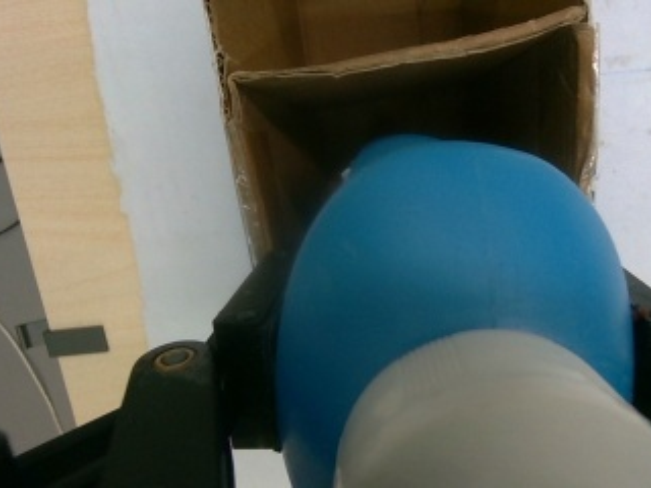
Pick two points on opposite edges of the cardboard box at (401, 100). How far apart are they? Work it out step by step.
Actual size ≈ 10.0 cm
Endpoints: (227, 130), (592, 68)
Apparent size = √((592 - 227)² + (130 - 68)²) = 370 px
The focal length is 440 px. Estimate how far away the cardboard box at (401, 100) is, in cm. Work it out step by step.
Distance from the camera = focal length · actual size / apparent size = 440 · 10.0 / 370 = 11.9 cm
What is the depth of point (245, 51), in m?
0.14
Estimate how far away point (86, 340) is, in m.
0.33
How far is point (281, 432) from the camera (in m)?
0.08
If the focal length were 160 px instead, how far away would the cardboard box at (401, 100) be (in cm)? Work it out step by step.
Distance from the camera = focal length · actual size / apparent size = 160 · 10.0 / 370 = 4.3 cm
